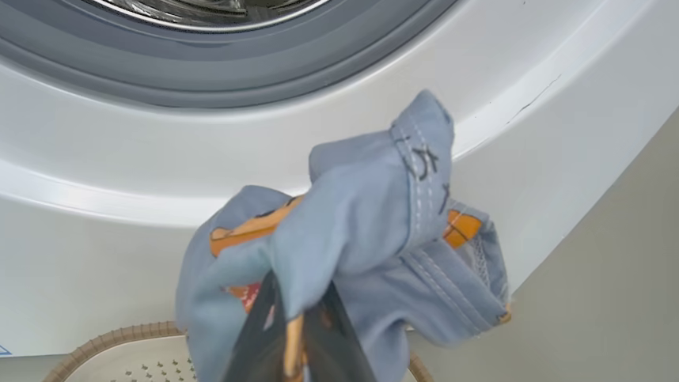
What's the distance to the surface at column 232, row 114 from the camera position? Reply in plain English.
The distance between the lens and the surface at column 232, row 114 is 8.6 inches.
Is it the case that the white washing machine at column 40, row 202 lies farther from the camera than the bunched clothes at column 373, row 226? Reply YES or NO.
YES
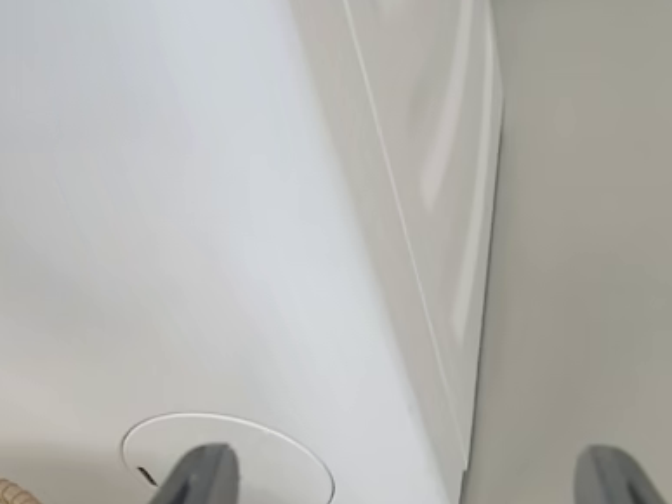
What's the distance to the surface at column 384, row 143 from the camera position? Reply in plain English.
The distance between the lens and the surface at column 384, row 143 is 12.5 inches.
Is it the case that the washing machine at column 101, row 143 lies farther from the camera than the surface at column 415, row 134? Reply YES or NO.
NO
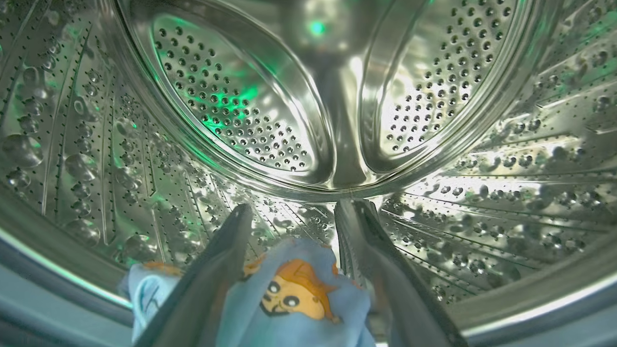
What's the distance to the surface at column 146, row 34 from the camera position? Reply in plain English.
The distance between the lens and the surface at column 146, row 34 is 9.7 inches.
